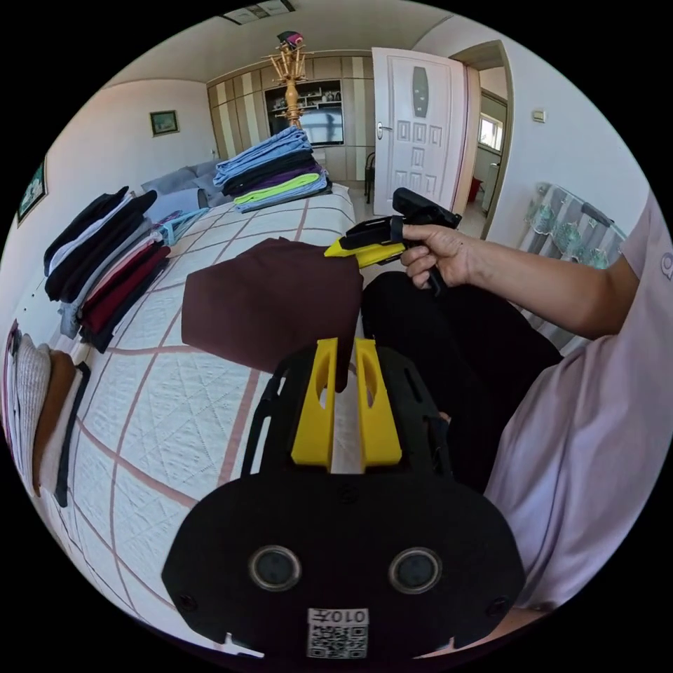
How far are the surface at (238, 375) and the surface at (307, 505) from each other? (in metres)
approximately 0.222 metres

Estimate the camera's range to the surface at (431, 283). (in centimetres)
approximately 25.8 centimetres

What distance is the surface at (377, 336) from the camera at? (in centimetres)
approximately 34.4 centimetres

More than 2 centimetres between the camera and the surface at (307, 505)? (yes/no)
yes

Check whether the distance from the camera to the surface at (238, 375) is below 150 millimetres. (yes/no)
no

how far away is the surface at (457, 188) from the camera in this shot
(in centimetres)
approximately 168.9 centimetres

